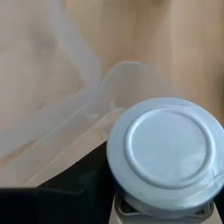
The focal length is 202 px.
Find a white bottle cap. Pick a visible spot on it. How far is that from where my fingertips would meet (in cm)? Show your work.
Where the fingertips would meet: at (157, 146), depth ≈ 10.9 cm
White bottle cap: at (169, 154), depth ≈ 7.0 cm
Forward = object depth - fingertip depth = 7.0 - 10.9 = -3.9 cm
Right of the fingertips ≈ 0.0 cm
Down from the fingertips ≈ -0.4 cm
Total distance = sqrt(forward^2 + right^2 + down^2) = sqrt((-3.9)^2 + 0.0^2 + (-0.4)^2) = 3.9 cm
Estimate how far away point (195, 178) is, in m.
0.065
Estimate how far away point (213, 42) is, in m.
0.276
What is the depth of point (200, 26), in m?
0.281
